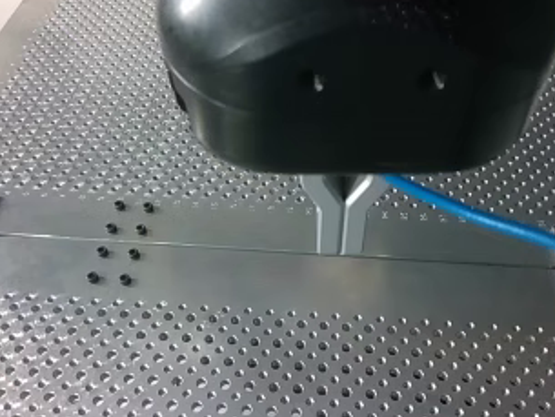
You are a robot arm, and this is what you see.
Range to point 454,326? About 48.6 cm from the camera.
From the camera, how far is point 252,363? Somewhere near 47.3 cm.
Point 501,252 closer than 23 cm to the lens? No.
